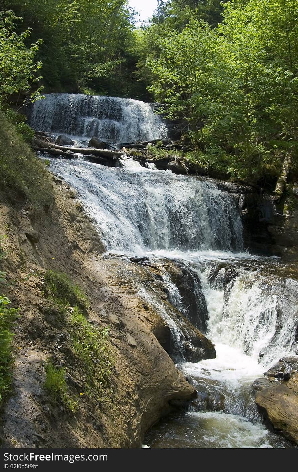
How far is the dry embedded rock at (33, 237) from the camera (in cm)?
630.5
